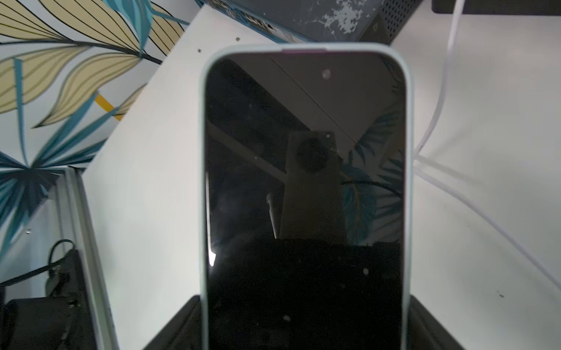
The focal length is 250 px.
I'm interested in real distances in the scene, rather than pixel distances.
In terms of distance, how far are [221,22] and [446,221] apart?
41.9 centimetres

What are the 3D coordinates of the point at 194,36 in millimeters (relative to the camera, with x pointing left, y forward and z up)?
(149, 445, 229)

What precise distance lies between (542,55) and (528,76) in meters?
0.018

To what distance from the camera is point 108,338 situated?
325 millimetres

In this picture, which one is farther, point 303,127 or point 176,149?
point 176,149

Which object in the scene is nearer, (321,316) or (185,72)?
(321,316)

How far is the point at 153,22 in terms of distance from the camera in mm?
513

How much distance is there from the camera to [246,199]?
86 millimetres

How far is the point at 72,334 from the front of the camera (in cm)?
34.2

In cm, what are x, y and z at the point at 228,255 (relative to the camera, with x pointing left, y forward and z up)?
(1.7, 8.7, -2.5)

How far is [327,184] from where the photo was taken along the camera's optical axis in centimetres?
8.2

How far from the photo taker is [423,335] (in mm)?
73

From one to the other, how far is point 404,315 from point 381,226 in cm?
2.9

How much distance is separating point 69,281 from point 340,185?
46.3 centimetres

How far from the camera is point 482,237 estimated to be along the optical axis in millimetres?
154

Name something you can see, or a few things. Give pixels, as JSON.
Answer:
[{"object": "phone", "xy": [305, 178]}]

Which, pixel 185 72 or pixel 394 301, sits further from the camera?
pixel 185 72

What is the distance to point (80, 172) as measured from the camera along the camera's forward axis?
562mm
